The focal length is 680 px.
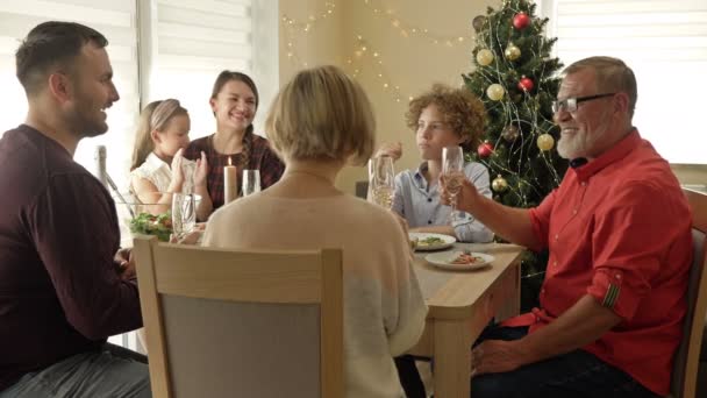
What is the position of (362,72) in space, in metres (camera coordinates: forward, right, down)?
(5.11, 0.07, -0.95)

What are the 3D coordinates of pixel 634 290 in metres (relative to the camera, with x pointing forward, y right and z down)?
(1.66, 0.68, 0.22)

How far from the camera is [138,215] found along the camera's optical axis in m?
2.02

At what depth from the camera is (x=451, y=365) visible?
158cm

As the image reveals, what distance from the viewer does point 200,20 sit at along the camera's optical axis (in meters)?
3.96

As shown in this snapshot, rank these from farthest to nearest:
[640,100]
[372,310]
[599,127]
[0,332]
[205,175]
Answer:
[640,100] > [205,175] > [599,127] > [0,332] > [372,310]

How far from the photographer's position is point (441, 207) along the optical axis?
281 centimetres

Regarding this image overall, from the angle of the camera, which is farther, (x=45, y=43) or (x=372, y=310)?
(x=45, y=43)

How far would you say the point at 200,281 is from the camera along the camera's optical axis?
112 centimetres

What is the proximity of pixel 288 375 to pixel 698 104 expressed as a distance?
13.2 ft

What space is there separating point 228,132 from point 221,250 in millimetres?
2333

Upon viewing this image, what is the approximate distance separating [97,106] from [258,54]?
2.75 m

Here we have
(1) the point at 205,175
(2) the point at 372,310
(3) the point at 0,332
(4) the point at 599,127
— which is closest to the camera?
(2) the point at 372,310

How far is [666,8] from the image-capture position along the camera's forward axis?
14.1 feet

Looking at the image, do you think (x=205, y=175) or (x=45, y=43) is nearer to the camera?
(x=45, y=43)

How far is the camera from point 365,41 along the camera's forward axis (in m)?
5.07

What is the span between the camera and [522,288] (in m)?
3.84

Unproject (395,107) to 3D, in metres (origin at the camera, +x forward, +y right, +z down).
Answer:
(5.04, 0.31, -0.68)

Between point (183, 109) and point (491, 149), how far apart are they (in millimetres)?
1704

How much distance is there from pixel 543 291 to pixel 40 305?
1.35 metres

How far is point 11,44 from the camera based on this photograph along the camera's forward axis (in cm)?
279

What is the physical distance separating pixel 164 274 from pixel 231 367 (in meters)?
0.19

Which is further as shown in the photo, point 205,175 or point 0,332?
point 205,175
